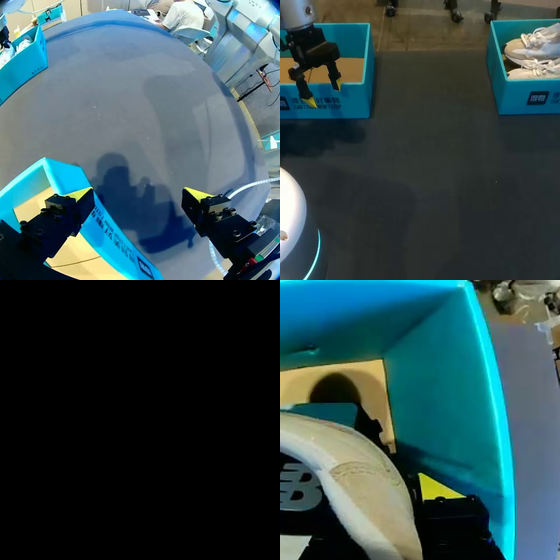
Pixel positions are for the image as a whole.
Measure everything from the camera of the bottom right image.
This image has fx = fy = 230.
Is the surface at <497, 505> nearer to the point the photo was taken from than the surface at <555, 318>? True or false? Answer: true
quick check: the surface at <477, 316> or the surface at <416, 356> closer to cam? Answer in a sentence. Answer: Of the surface at <477, 316> and the surface at <416, 356>, the lower depth value goes to the surface at <477, 316>.
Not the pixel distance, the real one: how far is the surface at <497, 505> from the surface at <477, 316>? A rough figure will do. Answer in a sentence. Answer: The estimated distance from the surface at <477, 316> to the surface at <497, 505> is 9 cm.
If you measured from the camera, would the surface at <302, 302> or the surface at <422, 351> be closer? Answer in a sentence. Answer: Comparing how far the surface at <302, 302> and the surface at <422, 351> are from the camera, the nearer is the surface at <302, 302>.
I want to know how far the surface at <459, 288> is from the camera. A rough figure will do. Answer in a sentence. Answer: In camera coordinates, the surface at <459, 288> has a depth of 9 cm.
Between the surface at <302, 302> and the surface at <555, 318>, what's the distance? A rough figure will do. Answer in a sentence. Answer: The surface at <302, 302> and the surface at <555, 318> are 130 cm apart.
